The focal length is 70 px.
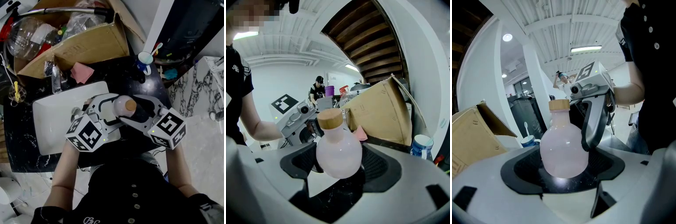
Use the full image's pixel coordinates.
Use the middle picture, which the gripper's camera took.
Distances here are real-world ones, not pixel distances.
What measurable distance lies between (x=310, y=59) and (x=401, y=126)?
2792mm

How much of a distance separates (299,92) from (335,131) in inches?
100.72

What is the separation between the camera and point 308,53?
1536mm

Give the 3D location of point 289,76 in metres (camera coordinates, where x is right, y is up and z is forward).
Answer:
(-1.671, 1.188, 1.843)

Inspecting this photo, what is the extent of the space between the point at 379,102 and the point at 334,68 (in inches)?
125.84

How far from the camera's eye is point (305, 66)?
2.061 metres

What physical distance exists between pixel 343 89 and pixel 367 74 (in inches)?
76.97

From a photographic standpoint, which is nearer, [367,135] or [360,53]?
[367,135]

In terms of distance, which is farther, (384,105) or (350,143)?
(384,105)

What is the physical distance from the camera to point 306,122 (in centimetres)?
15.3

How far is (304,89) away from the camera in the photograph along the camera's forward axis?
219.4 cm

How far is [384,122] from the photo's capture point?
10.92 inches

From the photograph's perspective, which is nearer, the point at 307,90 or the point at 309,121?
the point at 309,121

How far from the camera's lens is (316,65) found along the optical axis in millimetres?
2299

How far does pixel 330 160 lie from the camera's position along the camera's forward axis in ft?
0.226

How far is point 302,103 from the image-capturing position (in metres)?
0.157

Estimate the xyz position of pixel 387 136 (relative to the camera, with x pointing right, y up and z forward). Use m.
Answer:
(0.258, -0.134, 0.291)
